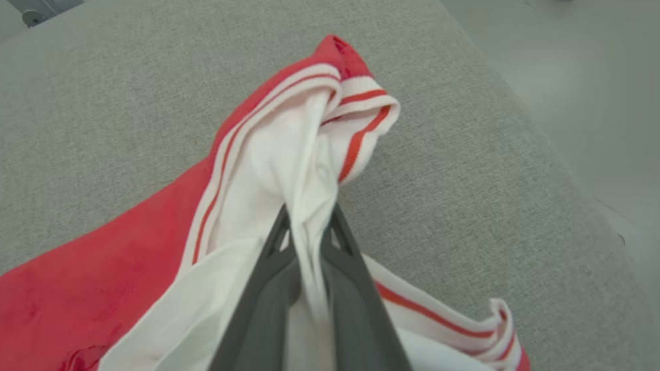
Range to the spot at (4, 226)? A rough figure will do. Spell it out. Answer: Eight inches
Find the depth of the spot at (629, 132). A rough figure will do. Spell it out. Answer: Twenty-three inches
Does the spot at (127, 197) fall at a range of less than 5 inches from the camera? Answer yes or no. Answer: No
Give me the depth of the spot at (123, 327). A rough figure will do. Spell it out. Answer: Seven inches
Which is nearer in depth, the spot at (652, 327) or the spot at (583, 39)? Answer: The spot at (652, 327)
